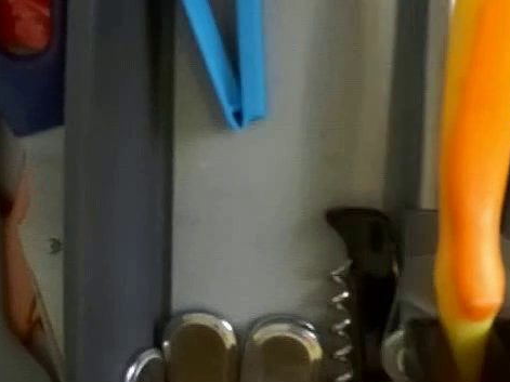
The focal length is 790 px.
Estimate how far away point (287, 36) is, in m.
0.231
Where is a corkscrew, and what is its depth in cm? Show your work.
Position in the image: (365, 276)
Endpoints: (330, 306), (392, 304)
Apparent span = √((392 − 330)² + (306 − 304)²) = 62 px
Actual span ≈ 2.0 cm
Distance = focal length × actual span ÷ apparent span = 790 × 2.0 ÷ 62 = 25.5 cm
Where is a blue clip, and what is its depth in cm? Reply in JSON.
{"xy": [239, 94], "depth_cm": 22.4}
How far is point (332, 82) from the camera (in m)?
0.235
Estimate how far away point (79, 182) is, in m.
0.203
